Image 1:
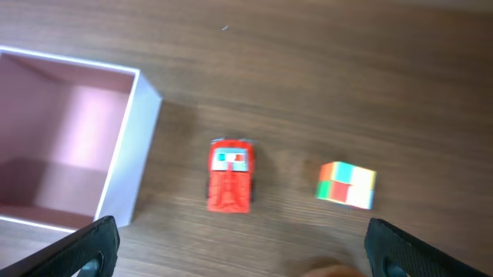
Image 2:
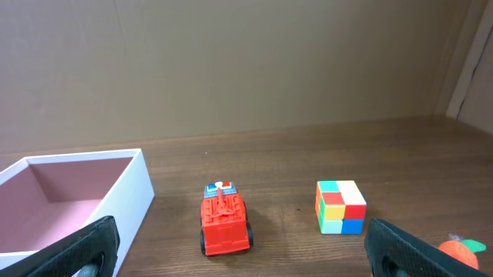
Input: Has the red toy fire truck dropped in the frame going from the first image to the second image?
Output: yes
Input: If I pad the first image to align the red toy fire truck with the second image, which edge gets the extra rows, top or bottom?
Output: top
